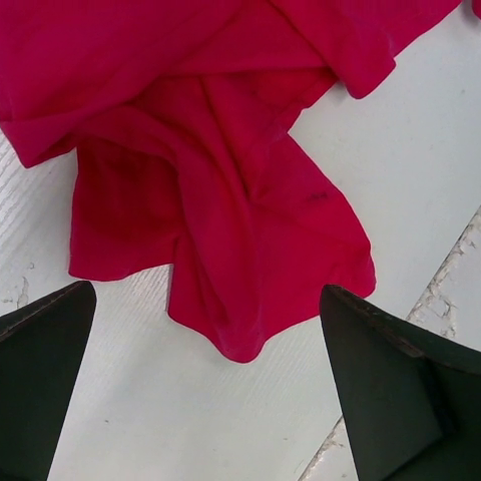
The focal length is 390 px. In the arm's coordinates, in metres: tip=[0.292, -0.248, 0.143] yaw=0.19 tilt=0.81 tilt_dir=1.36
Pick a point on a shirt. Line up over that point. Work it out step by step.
Shirt: pixel (206, 150)
Going straight down, the gripper lands at: (147, 248)
Error right in the picture: about 0.028 m
Error up in the picture: about 0.059 m
Picture right, in the arm's axes = (cos(yaw), sin(yaw)) = (cos(0.19), sin(0.19)) = (0.982, 0.189)
Picture up, in the arm's axes = (-sin(yaw), cos(yaw)) = (-0.189, 0.982)
Move = error right * picture right + error up * picture up = 0.028 * (0.982, 0.189) + 0.059 * (-0.189, 0.982) = (0.016, 0.063) m
Target = tip + move = (0.292, -0.248) + (0.016, 0.063) = (0.308, -0.185) m
Length of the move = sqrt(0.016^2 + 0.063^2) = 0.065 m
Lined up already (within 0.02 m)? 0.065 >= 0.02, so no
